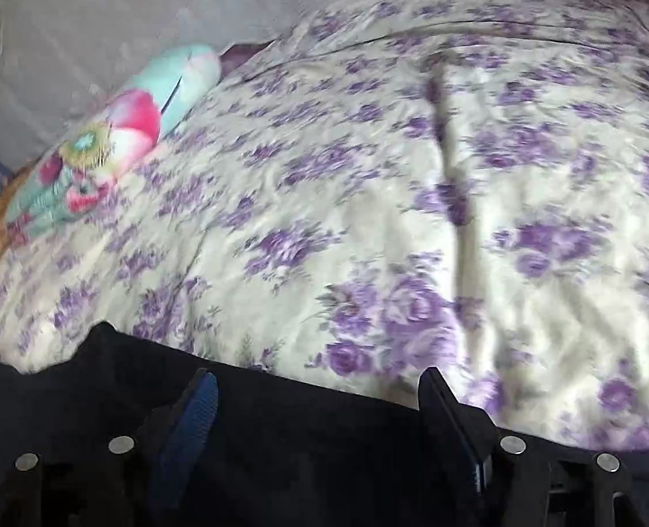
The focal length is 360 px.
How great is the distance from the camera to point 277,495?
0.362 ft

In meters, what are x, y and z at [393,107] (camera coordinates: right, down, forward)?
(0.068, -0.155, 0.324)

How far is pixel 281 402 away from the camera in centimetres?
14.3

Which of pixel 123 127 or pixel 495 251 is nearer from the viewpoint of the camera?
pixel 495 251

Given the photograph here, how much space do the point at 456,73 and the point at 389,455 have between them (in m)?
0.370

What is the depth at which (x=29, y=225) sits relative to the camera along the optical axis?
522 millimetres

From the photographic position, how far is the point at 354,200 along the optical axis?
0.228 metres

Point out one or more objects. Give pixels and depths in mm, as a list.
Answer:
- pants [318,467]: 117 mm

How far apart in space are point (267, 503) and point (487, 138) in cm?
26.2

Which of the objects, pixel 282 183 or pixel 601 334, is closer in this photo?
pixel 601 334

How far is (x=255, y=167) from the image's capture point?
33.2 centimetres

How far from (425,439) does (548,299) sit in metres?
0.082

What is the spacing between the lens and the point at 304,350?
159mm

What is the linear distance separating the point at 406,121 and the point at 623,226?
0.205 meters

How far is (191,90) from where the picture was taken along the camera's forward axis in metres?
0.582

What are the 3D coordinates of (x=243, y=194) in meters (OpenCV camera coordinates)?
(-0.070, -0.061, 0.300)

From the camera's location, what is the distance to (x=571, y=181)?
0.575 ft

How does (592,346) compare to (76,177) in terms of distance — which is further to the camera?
(76,177)
